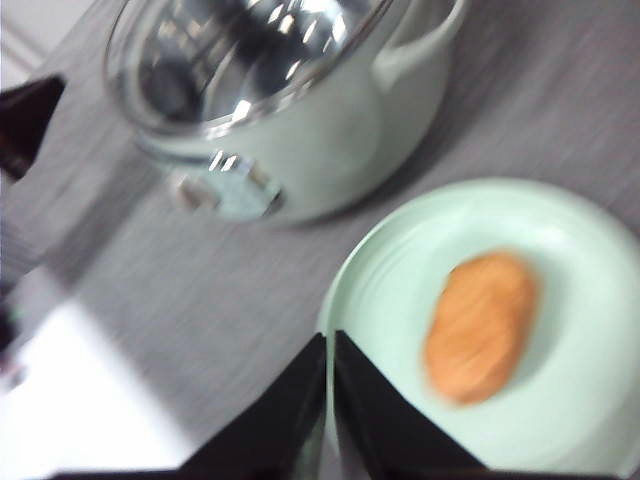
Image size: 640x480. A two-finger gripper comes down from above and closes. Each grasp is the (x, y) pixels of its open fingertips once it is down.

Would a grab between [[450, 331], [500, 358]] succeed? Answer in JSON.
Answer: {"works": false, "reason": "too_narrow"}

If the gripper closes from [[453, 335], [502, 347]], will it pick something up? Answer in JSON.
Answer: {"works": false, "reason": "too_narrow"}

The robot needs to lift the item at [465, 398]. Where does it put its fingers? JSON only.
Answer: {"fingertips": [[426, 308], [544, 347]]}

